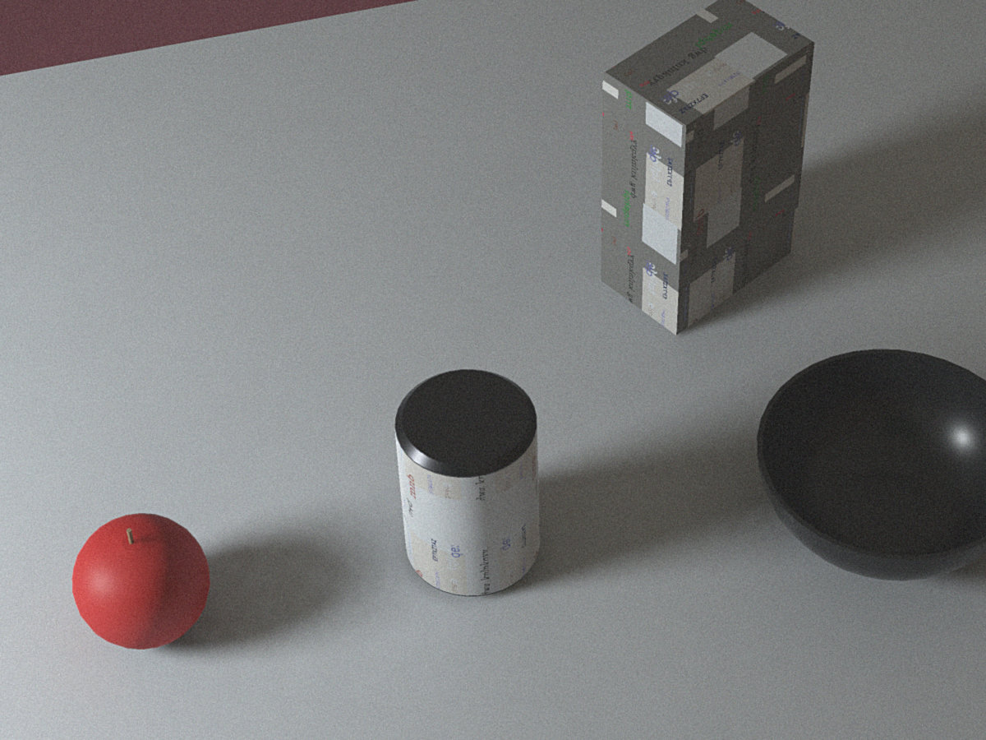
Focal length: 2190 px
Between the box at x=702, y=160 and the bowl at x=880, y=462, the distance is 20 cm.
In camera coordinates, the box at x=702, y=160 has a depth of 123 cm.
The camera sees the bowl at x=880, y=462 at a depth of 124 cm.
